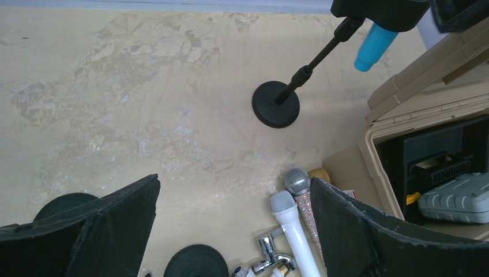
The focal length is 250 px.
The distance separating the white microphone @ (x=284, y=206) from the fingertips is 0.331 m.
The distance between the lens and the case @ (x=435, y=95) is 0.423 m.
Taken left-right from the claw, the case @ (x=435, y=95) is located 0.332 m to the right.
